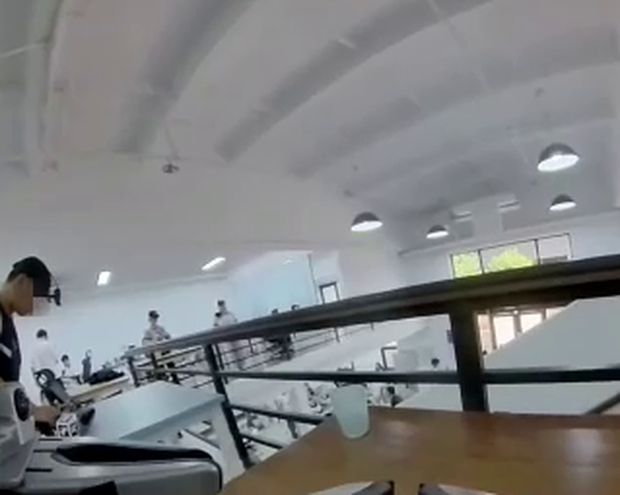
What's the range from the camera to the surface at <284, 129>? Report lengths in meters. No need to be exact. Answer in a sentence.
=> The surface at <284, 129> has a depth from the camera of 4.05 meters.
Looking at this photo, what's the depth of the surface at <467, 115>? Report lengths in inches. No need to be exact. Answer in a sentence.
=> From the lens, the surface at <467, 115> is about 144 inches away.
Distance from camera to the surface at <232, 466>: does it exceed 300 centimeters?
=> No.
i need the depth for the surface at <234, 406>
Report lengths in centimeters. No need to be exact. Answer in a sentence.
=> The surface at <234, 406> sits 137 centimeters from the camera.
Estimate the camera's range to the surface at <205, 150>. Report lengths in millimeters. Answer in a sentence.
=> The camera sees the surface at <205, 150> at a depth of 4136 millimeters.
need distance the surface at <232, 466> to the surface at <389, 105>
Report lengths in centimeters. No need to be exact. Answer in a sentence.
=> A string stretched from the surface at <232, 466> to the surface at <389, 105> would measure 402 centimeters.
